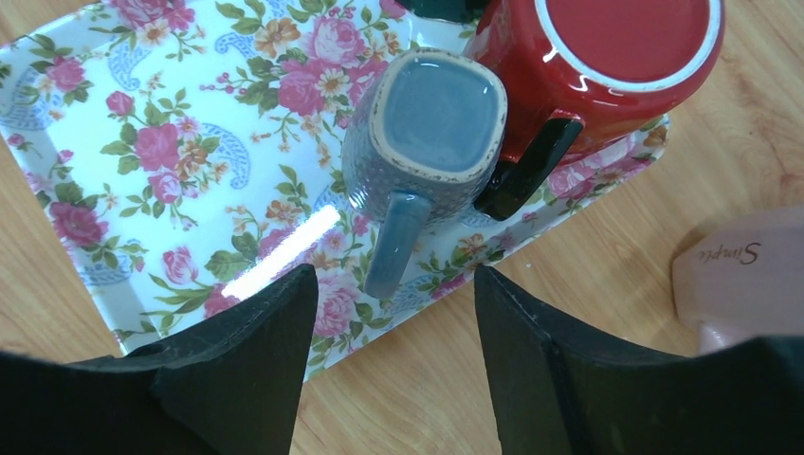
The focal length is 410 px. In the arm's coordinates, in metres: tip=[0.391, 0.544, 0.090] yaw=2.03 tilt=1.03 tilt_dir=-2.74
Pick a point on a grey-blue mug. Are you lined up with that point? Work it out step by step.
Grey-blue mug: at (420, 152)
Going straight down, the gripper lands at: (380, 274)
Error right in the image ≈ 0.011 m
Error up in the image ≈ 0.037 m
Image right, in the arm's axes = (cos(yaw), sin(yaw)) = (cos(2.03), sin(2.03)) = (-0.443, 0.896)
Image up, in the arm's axes = (-sin(yaw), cos(yaw)) = (-0.896, -0.443)
Move = error right × image right + error up × image up = 0.011 × (-0.443, 0.896) + 0.037 × (-0.896, -0.443) = (-0.038, -0.007) m
New position = tip + move = (0.391, 0.544) + (-0.038, -0.007) = (0.353, 0.537) m
Length of the move = √((-0.038)² + (-0.007)²) = 0.039 m
Lined up (within 0.02 m)? 0.039 ≥ 0.02, so no
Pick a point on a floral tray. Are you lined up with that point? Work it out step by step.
Floral tray: at (176, 101)
Going straight down, the gripper lands at: (380, 274)
Error right in the image ≈ -0.106 m
Error up in the image ≈ 0.091 m
Image right, in the arm's axes = (cos(yaw), sin(yaw)) = (cos(2.03), sin(2.03)) = (-0.443, 0.896)
Image up, in the arm's axes = (-sin(yaw), cos(yaw)) = (-0.896, -0.443)
Move = error right × image right + error up × image up = -0.106 × (-0.443, 0.896) + 0.091 × (-0.896, -0.443) = (-0.035, -0.135) m
New position = tip + move = (0.391, 0.544) + (-0.035, -0.135) = (0.356, 0.409) m
Length of the move = √((-0.035)² + (-0.135)²) = 0.139 m
Lined up (within 0.02 m)? 0.139 ≥ 0.02, so no
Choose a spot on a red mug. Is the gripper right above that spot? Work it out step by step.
Red mug: at (598, 62)
Going straight down, the gripper lands at: (380, 274)
Error right in the image ≈ 0.073 m
Error up in the image ≈ 0.070 m
Image right, in the arm's axes = (cos(yaw), sin(yaw)) = (cos(2.03), sin(2.03)) = (-0.443, 0.896)
Image up, in the arm's axes = (-sin(yaw), cos(yaw)) = (-0.896, -0.443)
Move = error right × image right + error up × image up = 0.073 × (-0.443, 0.896) + 0.070 × (-0.896, -0.443) = (-0.095, 0.034) m
New position = tip + move = (0.391, 0.544) + (-0.095, 0.034) = (0.296, 0.578) m
Length of the move = √((-0.095)² + 0.034²) = 0.101 m
Lined up (within 0.02 m)? 0.101 ≥ 0.02, so no
